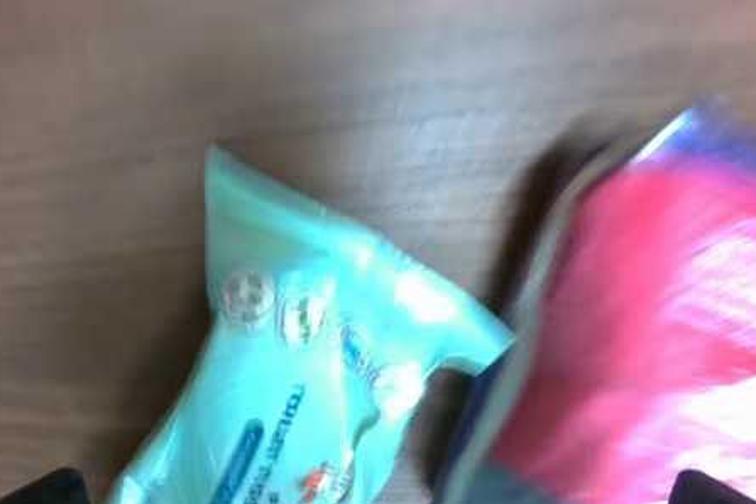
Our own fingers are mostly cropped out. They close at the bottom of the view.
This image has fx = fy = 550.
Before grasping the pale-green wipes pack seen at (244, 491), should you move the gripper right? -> no
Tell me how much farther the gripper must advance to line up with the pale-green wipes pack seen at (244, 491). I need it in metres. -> 0.04
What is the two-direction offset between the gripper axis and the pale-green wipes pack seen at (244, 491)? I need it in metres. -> left by 0.03; down by 0.03
